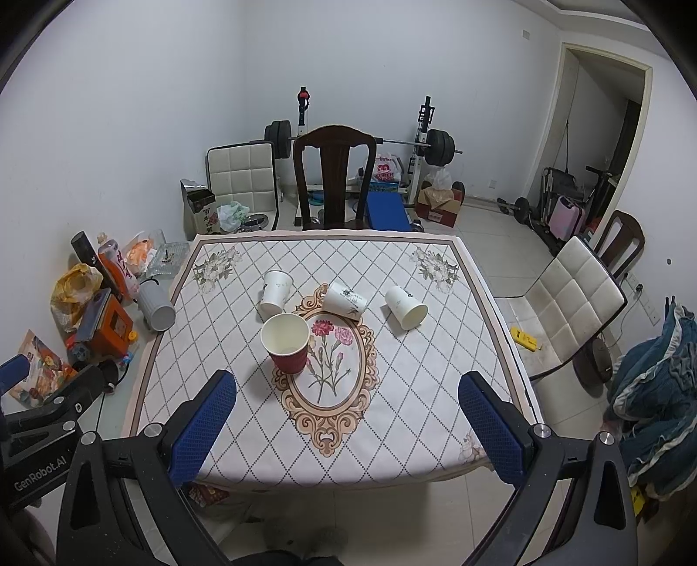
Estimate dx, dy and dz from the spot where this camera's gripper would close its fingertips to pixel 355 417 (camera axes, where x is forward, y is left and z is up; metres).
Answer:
(0.341, -0.016, -0.194)

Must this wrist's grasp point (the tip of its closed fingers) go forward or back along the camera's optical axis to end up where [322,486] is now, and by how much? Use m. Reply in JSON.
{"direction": "forward", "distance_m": 0.257}

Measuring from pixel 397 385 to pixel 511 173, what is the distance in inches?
119.42

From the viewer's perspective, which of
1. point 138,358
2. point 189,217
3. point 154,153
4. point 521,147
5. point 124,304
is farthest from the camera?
point 521,147

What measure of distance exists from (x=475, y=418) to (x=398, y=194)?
2.189 metres

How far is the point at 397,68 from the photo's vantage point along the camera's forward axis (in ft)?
5.274

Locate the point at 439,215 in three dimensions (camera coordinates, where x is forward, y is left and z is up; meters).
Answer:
(2.251, -0.840, 0.722)

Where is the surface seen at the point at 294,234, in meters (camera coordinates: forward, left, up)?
(0.841, 0.167, 0.197)

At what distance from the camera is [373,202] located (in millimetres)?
1948

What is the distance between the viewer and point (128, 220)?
701mm

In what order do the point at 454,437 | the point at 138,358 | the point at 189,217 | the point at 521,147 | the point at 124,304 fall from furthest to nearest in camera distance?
the point at 521,147, the point at 189,217, the point at 124,304, the point at 138,358, the point at 454,437

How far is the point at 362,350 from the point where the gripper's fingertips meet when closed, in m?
0.453

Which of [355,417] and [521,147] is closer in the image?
[355,417]

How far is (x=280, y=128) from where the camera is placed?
67.81 inches

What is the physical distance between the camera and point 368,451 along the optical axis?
0.426m

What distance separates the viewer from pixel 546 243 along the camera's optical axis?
228.0 centimetres

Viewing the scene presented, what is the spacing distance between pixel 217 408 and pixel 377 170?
7.460ft

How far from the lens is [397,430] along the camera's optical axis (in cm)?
45.5

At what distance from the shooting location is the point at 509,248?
2175 millimetres

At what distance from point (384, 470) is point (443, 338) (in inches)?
13.03

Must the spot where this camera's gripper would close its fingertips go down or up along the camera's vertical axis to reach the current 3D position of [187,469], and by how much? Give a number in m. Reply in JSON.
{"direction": "down", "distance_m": 0.024}

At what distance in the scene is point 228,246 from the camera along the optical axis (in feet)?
2.592

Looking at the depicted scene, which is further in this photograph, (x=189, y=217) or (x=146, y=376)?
(x=189, y=217)

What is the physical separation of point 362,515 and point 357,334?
86.7 centimetres

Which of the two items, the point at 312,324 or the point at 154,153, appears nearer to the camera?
the point at 312,324

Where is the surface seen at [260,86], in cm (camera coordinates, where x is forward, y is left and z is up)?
(162.5, 70.7, 171.6)

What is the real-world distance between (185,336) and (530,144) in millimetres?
3390
